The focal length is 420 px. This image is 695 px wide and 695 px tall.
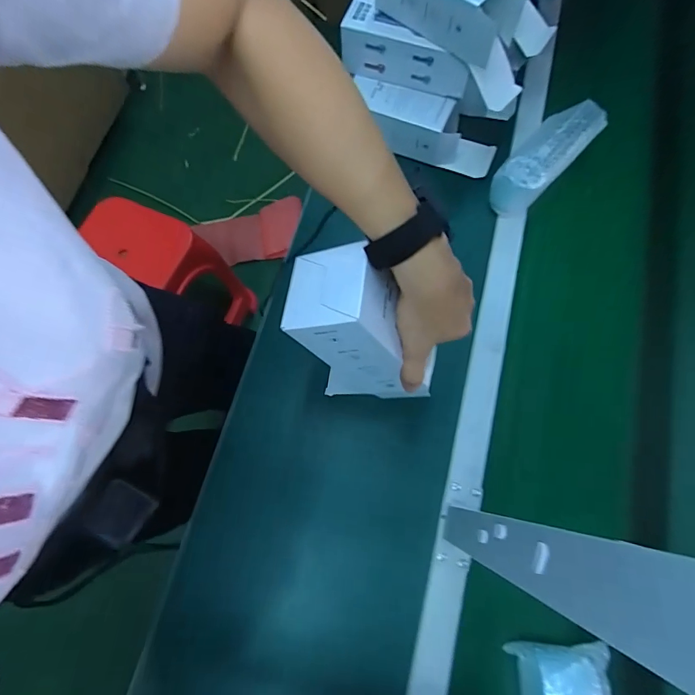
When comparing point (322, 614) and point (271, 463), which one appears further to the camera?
point (271, 463)

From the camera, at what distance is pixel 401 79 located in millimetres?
633

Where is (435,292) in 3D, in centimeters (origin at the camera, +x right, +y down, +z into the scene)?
(6.9, -4.3, 32.9)

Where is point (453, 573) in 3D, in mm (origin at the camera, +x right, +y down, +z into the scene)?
(127, 271, 505)

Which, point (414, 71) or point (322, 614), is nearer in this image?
point (322, 614)

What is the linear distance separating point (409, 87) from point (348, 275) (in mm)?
471

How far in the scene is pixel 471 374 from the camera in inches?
22.13

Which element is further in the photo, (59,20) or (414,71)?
(414,71)

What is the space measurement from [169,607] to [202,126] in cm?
161.1

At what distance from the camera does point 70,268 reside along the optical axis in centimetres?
20.2

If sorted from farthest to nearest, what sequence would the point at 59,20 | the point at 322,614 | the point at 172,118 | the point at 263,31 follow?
the point at 172,118, the point at 322,614, the point at 263,31, the point at 59,20

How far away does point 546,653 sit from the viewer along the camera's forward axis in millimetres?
441

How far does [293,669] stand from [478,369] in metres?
0.44

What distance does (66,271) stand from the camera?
0.20m

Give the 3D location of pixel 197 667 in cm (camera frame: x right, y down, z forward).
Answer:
(-17.6, 37.6, 49.4)

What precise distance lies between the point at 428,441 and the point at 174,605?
1.292 ft

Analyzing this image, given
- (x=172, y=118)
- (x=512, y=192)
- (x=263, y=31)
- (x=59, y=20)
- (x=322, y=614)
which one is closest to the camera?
(x=59, y=20)

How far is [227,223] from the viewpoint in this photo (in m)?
1.44

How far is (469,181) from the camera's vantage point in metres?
0.67

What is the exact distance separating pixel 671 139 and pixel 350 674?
0.91 metres

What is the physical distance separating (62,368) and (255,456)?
1.478 ft

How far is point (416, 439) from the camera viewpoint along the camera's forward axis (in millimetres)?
624

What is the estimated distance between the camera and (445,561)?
1.663ft
